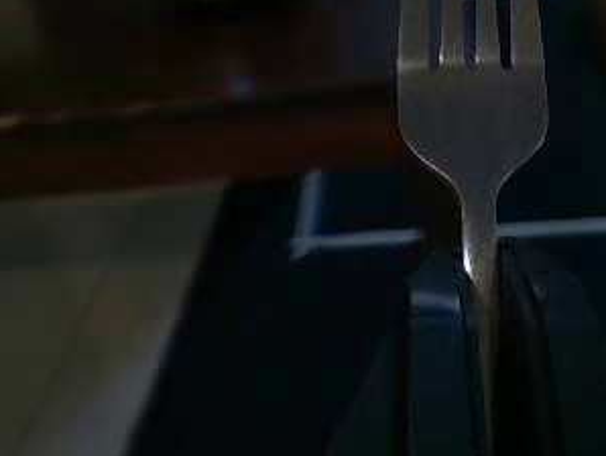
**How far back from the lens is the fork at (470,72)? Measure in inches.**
Approx. 4.8 in.

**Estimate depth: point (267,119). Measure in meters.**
Approx. 0.513 m.

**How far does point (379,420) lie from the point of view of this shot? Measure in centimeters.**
Approx. 7.8 cm.

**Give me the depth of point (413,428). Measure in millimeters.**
Approx. 73 mm.

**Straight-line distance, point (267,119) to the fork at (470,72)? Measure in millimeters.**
Approx. 396 mm.

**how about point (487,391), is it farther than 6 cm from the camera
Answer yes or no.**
Yes.

